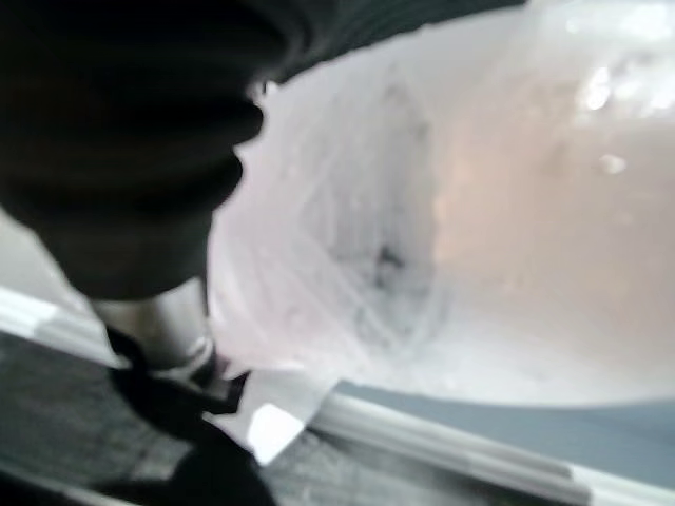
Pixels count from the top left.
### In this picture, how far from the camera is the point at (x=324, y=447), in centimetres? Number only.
12.4

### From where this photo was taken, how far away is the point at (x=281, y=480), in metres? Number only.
0.095

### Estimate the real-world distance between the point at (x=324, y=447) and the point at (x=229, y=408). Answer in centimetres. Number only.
4.2

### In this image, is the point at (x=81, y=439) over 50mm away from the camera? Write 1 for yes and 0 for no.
1

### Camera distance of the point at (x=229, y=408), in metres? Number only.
0.105

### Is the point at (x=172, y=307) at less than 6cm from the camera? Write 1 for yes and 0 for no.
0

